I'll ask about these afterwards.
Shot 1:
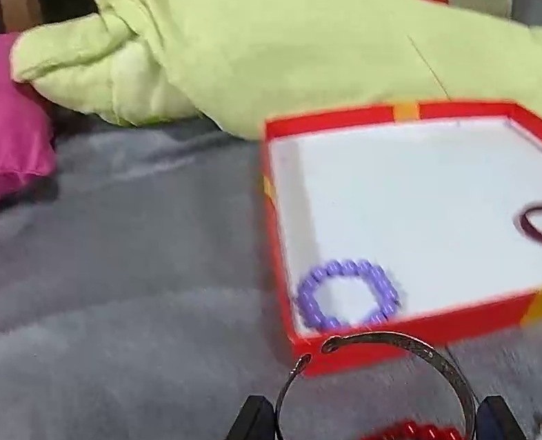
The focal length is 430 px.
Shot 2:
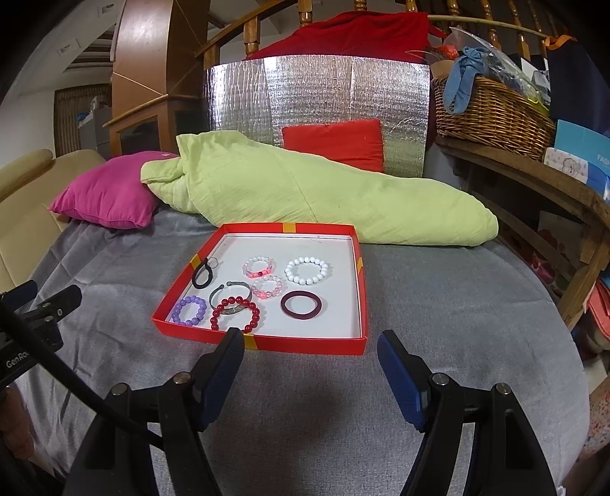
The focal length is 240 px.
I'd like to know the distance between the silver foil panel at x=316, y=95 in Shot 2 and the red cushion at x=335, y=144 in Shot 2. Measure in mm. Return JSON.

{"answer_mm": 241}

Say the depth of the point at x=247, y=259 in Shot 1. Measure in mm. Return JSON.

{"answer_mm": 277}

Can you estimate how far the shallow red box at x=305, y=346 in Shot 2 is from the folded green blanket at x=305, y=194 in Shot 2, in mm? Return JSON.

{"answer_mm": 304}

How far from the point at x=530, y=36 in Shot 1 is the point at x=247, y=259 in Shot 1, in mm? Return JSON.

{"answer_mm": 424}

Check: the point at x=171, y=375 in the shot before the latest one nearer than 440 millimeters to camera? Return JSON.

{"answer": true}

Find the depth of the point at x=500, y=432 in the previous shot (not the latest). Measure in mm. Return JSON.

{"answer_mm": 81}

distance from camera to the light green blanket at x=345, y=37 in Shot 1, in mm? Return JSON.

{"answer_mm": 391}

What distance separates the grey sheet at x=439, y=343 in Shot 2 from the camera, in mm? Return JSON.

{"answer_mm": 245}

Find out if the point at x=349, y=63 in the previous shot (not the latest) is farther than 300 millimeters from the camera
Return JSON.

{"answer": true}

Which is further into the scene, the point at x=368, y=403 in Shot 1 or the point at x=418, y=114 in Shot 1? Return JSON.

{"answer": "point at x=418, y=114 in Shot 1"}

